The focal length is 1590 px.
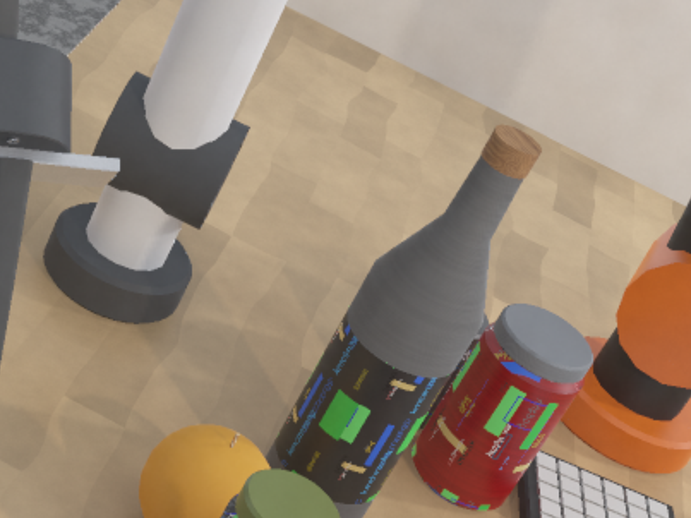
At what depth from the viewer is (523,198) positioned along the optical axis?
1642 millimetres

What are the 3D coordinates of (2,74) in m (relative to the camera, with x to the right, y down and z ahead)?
(-0.140, -0.076, 0.644)

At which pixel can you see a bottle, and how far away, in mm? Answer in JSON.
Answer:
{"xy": [402, 340], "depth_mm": 960}

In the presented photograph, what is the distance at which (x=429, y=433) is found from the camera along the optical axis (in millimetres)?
1150

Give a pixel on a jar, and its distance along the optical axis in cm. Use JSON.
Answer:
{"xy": [501, 407], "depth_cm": 110.2}

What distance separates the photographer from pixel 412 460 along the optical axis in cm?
117.2

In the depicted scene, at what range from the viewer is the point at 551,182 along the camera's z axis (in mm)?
1706

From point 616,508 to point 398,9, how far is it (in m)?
0.74

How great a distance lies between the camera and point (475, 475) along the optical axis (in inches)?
44.46

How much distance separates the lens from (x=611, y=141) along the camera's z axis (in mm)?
1797

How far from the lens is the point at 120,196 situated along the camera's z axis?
3.685 feet

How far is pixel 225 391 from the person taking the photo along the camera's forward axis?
1.14 metres

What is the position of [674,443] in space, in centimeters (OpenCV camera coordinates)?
(26.0, 14.7, 129.3)
